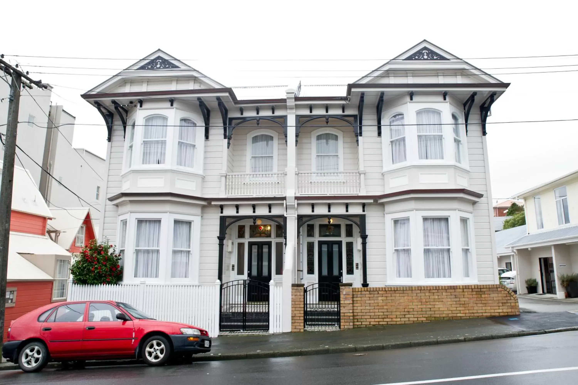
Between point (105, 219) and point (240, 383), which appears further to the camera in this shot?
point (105, 219)

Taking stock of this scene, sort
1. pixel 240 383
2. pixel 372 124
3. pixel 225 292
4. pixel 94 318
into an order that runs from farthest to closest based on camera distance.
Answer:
pixel 372 124, pixel 225 292, pixel 94 318, pixel 240 383

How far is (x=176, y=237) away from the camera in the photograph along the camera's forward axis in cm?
1536

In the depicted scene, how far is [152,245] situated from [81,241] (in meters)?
17.9

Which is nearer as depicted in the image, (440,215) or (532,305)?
(440,215)

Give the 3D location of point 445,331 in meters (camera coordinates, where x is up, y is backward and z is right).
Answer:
(-3.54, -11.41, 3.99)

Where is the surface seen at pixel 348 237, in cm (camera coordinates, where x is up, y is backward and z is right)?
(-167, -1667, 220)

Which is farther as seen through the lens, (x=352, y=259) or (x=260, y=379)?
(x=352, y=259)

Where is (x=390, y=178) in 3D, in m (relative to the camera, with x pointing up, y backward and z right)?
(0.49, -15.34, 3.48)

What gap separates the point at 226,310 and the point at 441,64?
1094cm

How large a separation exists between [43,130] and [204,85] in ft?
73.9

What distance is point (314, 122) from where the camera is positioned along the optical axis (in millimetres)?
17094

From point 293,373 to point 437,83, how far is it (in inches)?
435

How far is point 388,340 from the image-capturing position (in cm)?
1072

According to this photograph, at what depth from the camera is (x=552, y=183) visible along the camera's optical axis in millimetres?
23719

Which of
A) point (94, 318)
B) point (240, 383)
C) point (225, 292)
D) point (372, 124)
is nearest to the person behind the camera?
point (240, 383)

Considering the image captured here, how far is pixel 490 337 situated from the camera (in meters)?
10.7

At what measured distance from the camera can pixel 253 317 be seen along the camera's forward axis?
1288 centimetres

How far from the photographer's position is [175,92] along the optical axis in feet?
50.9

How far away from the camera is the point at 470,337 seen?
35.0ft

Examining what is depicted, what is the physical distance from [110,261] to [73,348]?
569cm

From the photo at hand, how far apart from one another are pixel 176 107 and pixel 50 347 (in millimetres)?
9193

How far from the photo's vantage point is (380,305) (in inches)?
514
